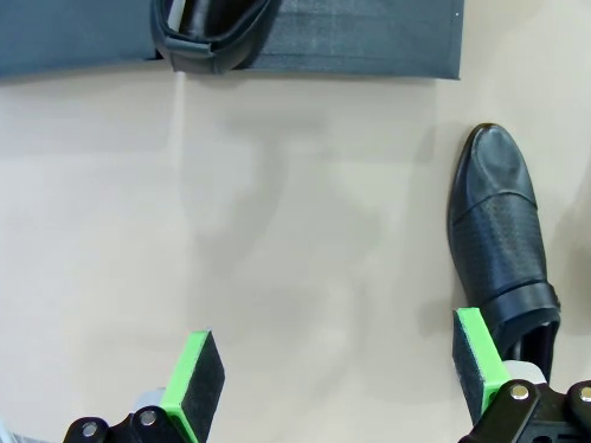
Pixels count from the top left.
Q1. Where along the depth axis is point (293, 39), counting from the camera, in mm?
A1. 287mm.

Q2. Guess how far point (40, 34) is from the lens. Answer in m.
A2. 0.274m.

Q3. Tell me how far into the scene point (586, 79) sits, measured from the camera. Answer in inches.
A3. 14.3in.

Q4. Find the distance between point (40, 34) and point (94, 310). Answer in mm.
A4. 250mm.

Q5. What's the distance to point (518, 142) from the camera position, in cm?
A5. 36.9cm.

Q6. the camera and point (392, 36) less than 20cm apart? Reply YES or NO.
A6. NO.

